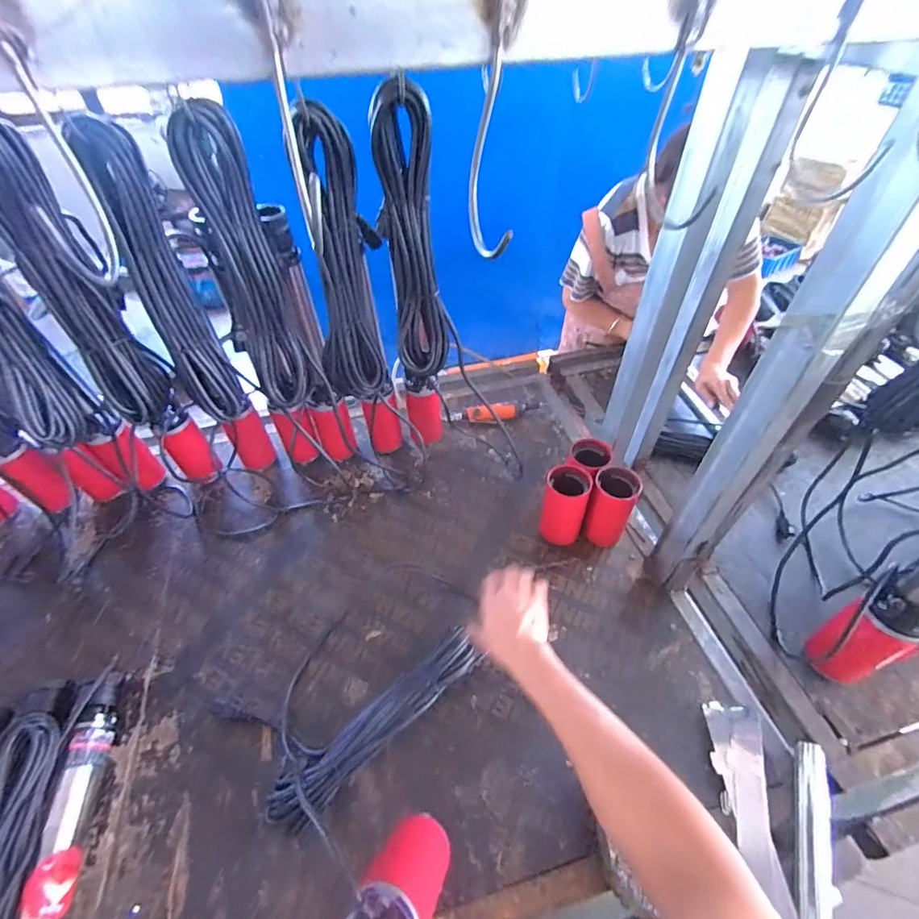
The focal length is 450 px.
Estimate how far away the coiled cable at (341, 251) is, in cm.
58.2
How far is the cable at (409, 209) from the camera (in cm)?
57.7
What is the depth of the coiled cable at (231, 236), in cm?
54.2
